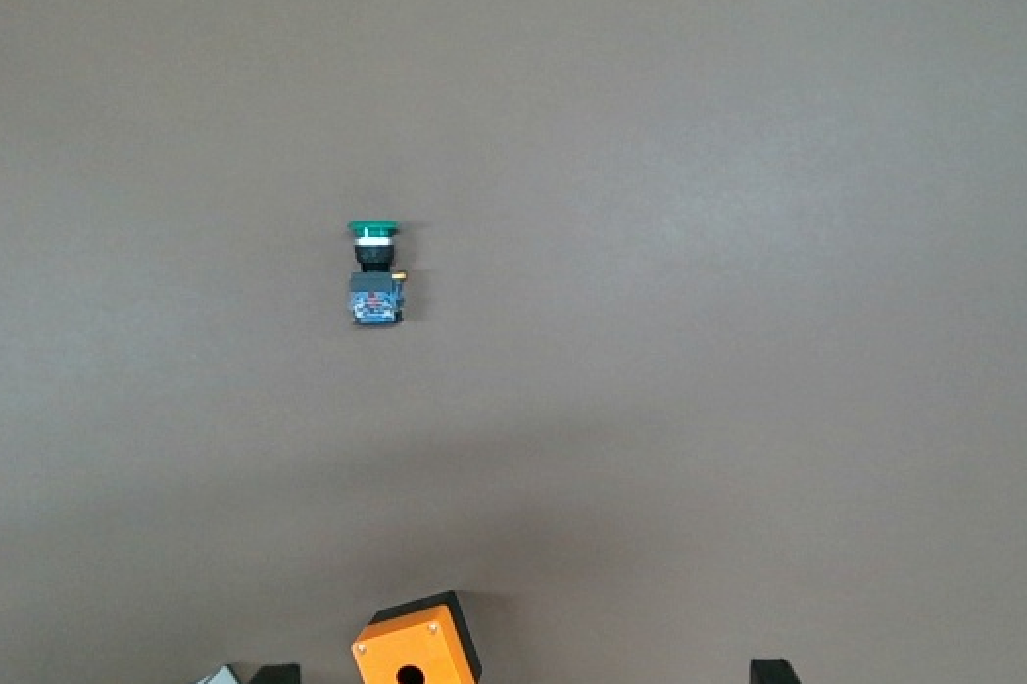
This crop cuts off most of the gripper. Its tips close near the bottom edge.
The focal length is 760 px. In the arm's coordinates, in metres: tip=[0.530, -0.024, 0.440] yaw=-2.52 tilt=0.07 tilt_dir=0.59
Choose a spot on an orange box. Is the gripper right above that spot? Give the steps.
Orange box: at (418, 659)
Spot straight below the gripper: (599, 407)
Offset right in the image: about -0.138 m
Offset up in the image: about -0.184 m
Image right, in the arm's axes = (cos(yaw), sin(yaw)) = (cos(-2.52), sin(-2.52)) = (-0.813, -0.582)
Image up, in the arm's axes = (-sin(yaw), cos(yaw)) = (0.582, -0.813)
Move = offset right * image right + offset up * image up = -0.138 * (-0.813, -0.582) + (-0.184) * (0.582, -0.813) = (0.005, 0.230) m
New position = tip + move = (0.530, -0.024) + (0.005, 0.230) = (0.535, 0.206) m
Length of the move = sqrt(0.005^2 + 0.230^2) = 0.230 m
Lined up (within 0.02 m)? 0.230 >= 0.02, so no
